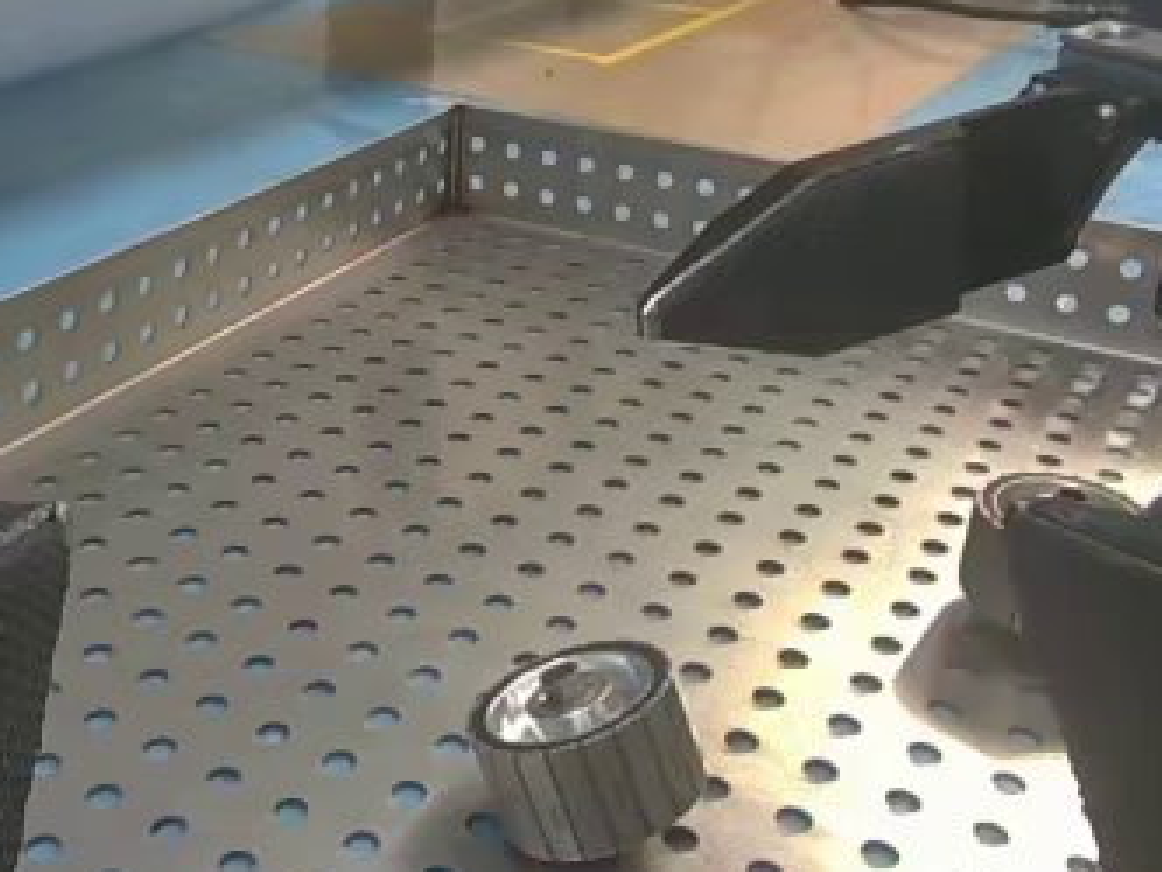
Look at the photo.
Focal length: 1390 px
Width of the shiny ribbed metal roller at pixel [582, 740] please. -> 3.3 centimeters
Find the depth of the shiny ribbed metal roller at pixel [582, 740]. -> 20.9 centimeters
